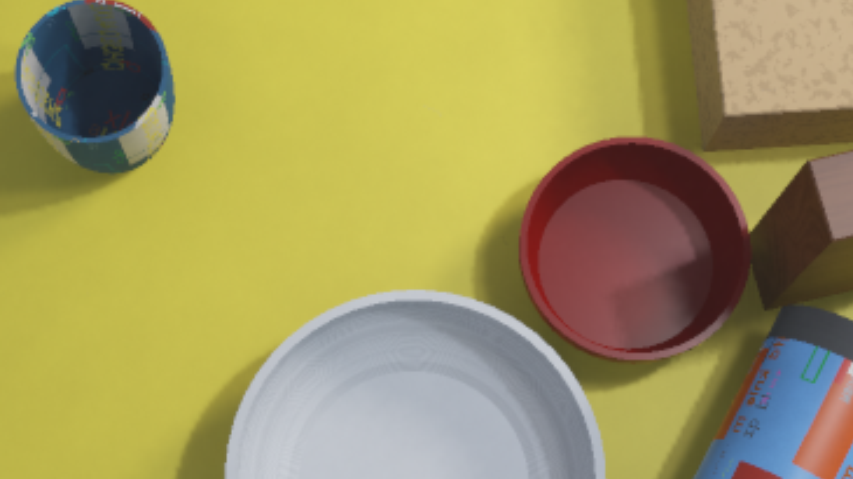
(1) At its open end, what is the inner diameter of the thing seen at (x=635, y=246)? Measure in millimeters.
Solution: 87
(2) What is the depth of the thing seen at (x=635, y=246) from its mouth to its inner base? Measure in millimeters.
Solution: 29
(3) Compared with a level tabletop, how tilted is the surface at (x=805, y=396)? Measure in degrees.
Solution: 22
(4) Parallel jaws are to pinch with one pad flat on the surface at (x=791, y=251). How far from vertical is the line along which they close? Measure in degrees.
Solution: 90
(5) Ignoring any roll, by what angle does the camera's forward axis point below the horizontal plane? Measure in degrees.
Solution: 76
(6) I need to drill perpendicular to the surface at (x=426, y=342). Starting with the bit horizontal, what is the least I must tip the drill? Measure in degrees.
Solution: 52
